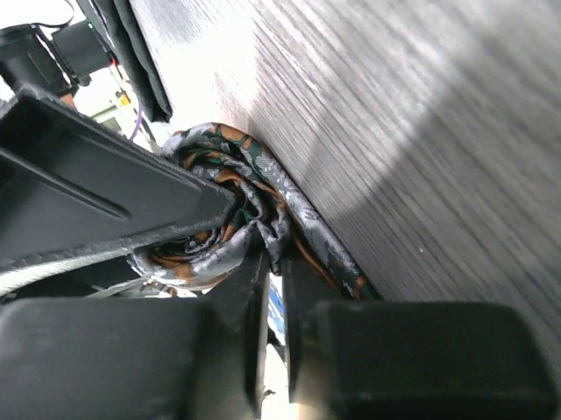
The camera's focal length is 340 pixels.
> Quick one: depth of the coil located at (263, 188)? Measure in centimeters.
12.4 cm
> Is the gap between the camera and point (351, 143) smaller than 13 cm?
yes
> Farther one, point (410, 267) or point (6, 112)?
point (6, 112)
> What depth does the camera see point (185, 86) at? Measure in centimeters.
19.1 cm
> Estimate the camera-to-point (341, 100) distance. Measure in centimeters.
6.4 cm
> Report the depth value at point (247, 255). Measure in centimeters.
12.3 cm
